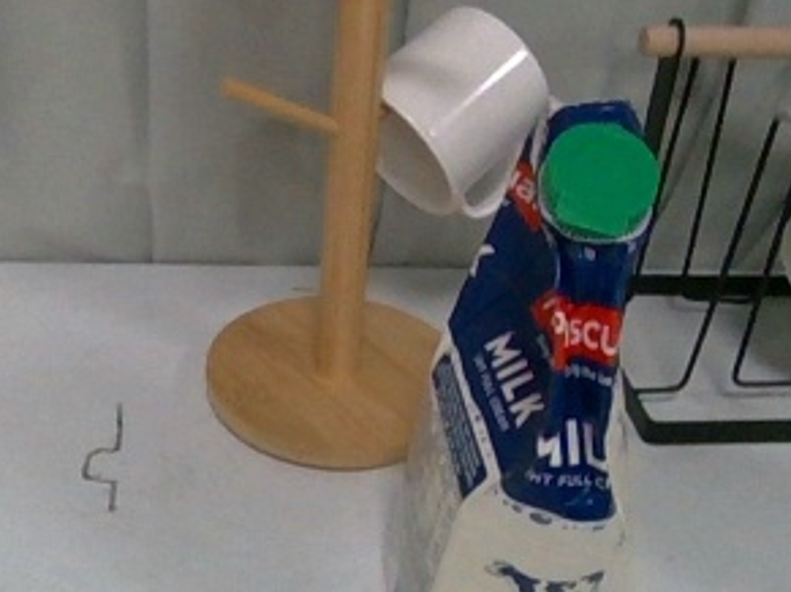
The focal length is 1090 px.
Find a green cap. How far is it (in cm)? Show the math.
Pixel: (599, 167)
Opposite edges: (542, 181), (656, 181)
Size in the image = 656 − 542 = 114 px
Actual size ≈ 3.0 cm
Depth = focal length × actual size ÷ size in the image = 1090 × 3.0 ÷ 114 = 28.7 cm
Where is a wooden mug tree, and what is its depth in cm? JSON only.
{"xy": [313, 376], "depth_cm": 51.8}
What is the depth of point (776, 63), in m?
0.521
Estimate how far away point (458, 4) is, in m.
0.514
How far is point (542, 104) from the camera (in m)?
0.481
